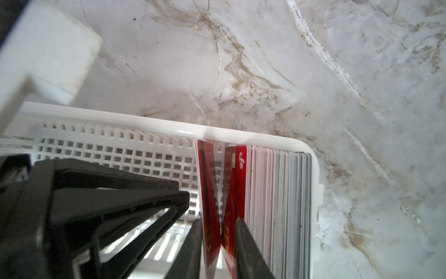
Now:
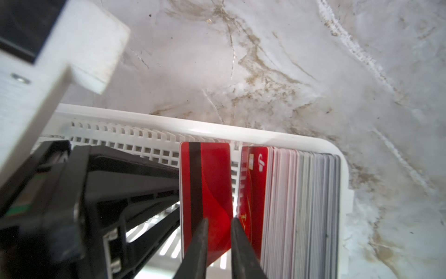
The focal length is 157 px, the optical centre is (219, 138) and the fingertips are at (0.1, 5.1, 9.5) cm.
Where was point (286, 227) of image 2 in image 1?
[265, 220]
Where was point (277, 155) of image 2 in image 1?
[255, 153]
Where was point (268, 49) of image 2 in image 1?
[251, 56]
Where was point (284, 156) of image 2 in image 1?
[262, 154]
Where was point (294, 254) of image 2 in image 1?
[273, 244]
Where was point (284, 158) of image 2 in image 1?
[261, 156]
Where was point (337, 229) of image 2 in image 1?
[310, 219]
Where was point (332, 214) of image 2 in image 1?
[305, 206]
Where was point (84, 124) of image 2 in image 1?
[58, 125]
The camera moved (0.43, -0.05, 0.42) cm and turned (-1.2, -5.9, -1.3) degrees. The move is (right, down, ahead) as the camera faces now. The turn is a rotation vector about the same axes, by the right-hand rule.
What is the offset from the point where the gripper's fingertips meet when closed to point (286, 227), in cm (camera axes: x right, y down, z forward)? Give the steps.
In image 1: (265, 220)
Lens distortion: small
Corrected for the turn = (265, 220) rotated by (1.2, 5.9, 1.3) degrees = (281, 220)
Disparity in y = 220 - 227 = -7 px, too small to triangulate
Depth by eye ≈ 8.7 cm
Right of the camera ≈ 3.7 cm
Down from the camera ≈ 4.6 cm
From the fingertips = (right, down, depth) - fingertips = (3.7, 4.6, 8.7) - (0.1, 5.1, 9.5) = (3.6, -0.5, -0.8) cm
Between the fingers? maybe
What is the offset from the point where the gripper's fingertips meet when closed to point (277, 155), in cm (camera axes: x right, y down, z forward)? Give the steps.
In image 1: (255, 153)
Lens distortion: small
Corrected for the turn = (255, 153) rotated by (1.2, 5.9, 1.3) degrees = (272, 151)
Disparity in x = 272 - 277 = -5 px, too small to triangulate
Depth by eye ≈ 9.0 cm
Right of the camera = (x - centre x) * depth / focal length = (277 - 219) * 9.0 / 157 = 3.3 cm
Down from the camera = (y - centre y) * depth / focal length = (155 - 138) * 9.0 / 157 = 1.0 cm
From the fingertips = (right, down, depth) - fingertips = (3.3, 1.0, 9.0) - (0.1, 5.1, 9.5) = (3.2, -4.1, -0.5) cm
Between the fingers? no
